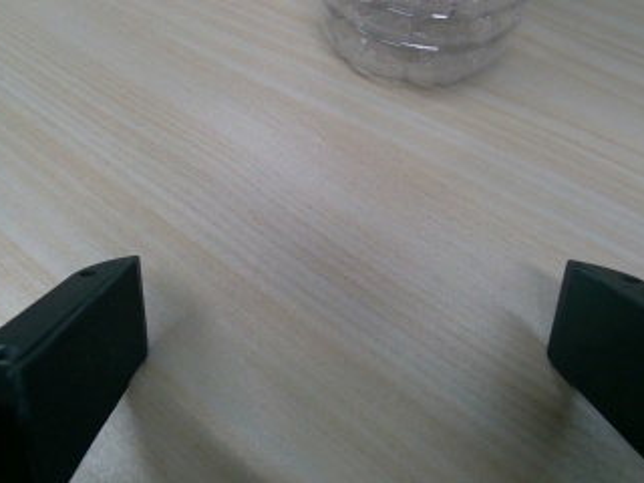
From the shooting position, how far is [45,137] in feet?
0.40

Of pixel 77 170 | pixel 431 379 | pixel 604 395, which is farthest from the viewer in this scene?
pixel 77 170

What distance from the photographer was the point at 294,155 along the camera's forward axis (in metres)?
0.12

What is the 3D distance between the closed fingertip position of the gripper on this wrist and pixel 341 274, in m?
0.006

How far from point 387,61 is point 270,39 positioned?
0.04 m

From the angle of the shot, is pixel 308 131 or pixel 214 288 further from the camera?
pixel 308 131

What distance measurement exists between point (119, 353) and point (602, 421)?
0.10 m

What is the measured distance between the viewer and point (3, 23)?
0.14 meters

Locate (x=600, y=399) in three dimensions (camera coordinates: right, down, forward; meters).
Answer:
(0.047, 0.027, 0.076)

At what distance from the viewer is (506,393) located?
0.10 metres

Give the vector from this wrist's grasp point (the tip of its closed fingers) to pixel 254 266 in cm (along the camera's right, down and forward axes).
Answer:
(-2.1, 0.0, -0.5)

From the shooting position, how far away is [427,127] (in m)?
0.13

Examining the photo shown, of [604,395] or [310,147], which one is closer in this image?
[604,395]

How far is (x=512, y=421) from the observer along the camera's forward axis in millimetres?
94

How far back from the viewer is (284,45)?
14.4 cm

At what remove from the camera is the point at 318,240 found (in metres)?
0.11

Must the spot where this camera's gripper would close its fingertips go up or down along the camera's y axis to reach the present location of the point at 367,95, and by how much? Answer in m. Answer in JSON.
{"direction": "up", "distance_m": 0.051}

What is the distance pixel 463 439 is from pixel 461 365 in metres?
0.01

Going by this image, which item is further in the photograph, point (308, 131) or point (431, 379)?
point (308, 131)

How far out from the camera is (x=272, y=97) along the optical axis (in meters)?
0.13

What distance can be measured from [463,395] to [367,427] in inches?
0.88

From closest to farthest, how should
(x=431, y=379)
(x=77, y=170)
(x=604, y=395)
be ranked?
(x=604, y=395)
(x=431, y=379)
(x=77, y=170)

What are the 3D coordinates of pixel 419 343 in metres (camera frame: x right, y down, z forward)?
(0.022, 0.023, 0.101)

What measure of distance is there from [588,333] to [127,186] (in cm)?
11.1

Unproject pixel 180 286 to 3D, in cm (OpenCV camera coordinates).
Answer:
(-3.4, 1.1, 10.4)

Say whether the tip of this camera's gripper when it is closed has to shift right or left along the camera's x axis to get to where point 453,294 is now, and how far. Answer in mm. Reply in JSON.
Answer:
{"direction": "right", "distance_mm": 28}
